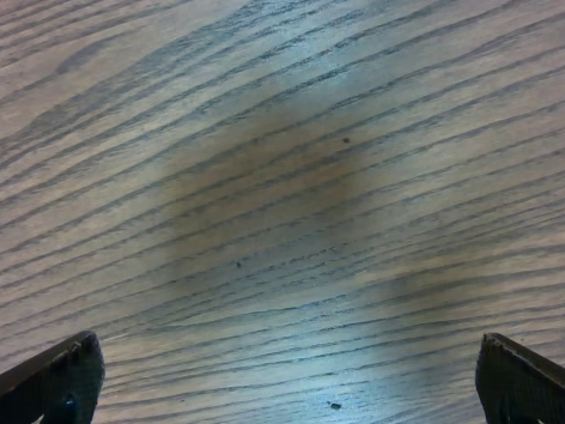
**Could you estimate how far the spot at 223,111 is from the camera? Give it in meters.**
0.151 meters or so.

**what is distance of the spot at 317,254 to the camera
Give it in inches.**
It's 6.4 inches away.

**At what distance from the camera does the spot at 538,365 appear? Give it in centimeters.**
7.3 centimeters from the camera.

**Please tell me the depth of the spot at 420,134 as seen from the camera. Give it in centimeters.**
15.0 centimeters from the camera.

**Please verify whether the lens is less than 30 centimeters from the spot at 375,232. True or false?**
true

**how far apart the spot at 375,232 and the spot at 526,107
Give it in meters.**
Approximately 0.074 meters.

